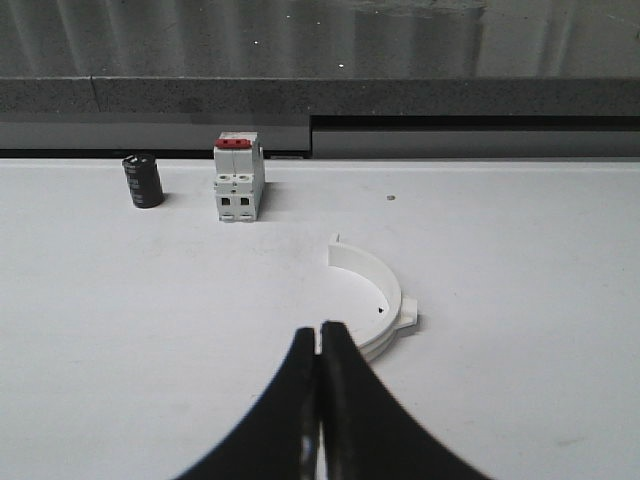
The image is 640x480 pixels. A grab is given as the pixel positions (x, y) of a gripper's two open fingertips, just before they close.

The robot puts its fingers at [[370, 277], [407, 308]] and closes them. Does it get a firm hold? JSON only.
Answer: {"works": false, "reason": "too_narrow"}

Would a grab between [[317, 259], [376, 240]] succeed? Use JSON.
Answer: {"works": false, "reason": "off_balance"}

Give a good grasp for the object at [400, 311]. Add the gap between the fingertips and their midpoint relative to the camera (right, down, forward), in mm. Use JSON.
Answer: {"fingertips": [[368, 296], [408, 290]], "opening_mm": 31, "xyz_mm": [54, 49, 367]}

